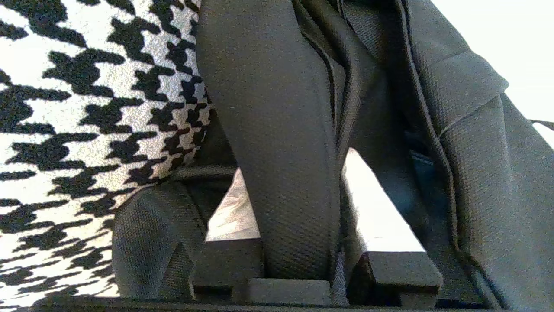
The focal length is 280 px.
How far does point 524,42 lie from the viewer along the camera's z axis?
0.397 meters

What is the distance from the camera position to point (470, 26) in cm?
38.4

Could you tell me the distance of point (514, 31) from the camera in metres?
0.387

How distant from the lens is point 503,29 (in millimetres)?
387

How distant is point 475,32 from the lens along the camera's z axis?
1.277ft
